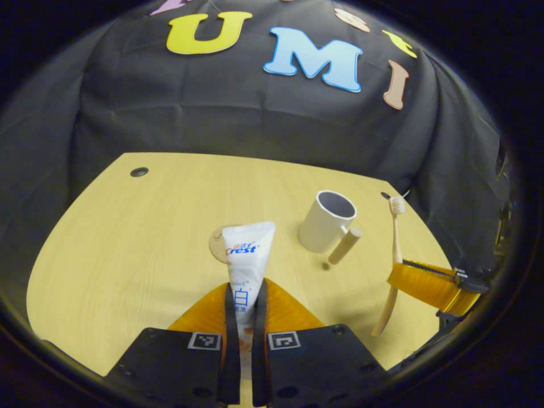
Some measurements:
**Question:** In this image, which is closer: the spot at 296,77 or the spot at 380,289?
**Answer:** spot at 380,289

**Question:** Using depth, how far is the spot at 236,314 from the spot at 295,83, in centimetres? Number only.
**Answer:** 82

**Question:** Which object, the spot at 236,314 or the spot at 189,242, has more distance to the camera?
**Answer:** spot at 189,242

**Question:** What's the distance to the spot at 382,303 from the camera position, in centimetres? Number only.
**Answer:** 28

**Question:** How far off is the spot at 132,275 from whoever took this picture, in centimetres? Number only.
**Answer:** 22

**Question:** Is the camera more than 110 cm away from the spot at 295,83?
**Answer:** no

